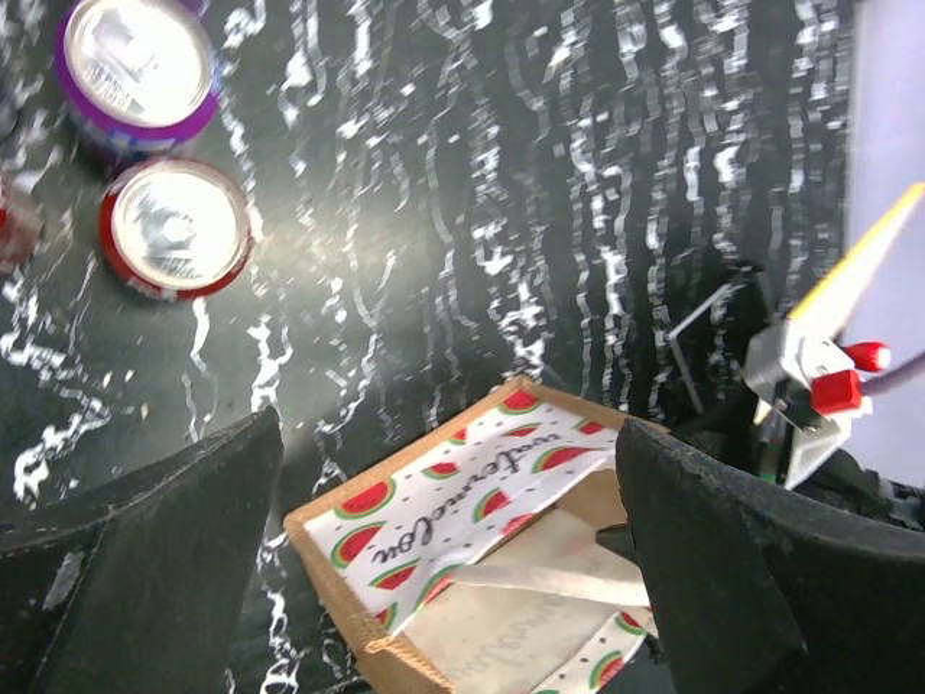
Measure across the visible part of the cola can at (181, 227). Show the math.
True size ≈ 6.1 cm
Edges: (101, 243), (246, 216)
Size in the image = √((246 - 101)² + (243 - 216)²) = 147 px
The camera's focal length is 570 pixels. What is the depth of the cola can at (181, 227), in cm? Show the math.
Depth = focal length · true size / size in the image = 570 · 6.1 / 147 = 23.7 cm
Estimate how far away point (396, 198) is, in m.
0.416
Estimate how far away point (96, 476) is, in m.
0.339
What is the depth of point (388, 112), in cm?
40.7
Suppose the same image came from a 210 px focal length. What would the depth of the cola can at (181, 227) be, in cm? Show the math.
Depth = focal length · true size / size in the image = 210 · 6.1 / 147 = 8.7 cm
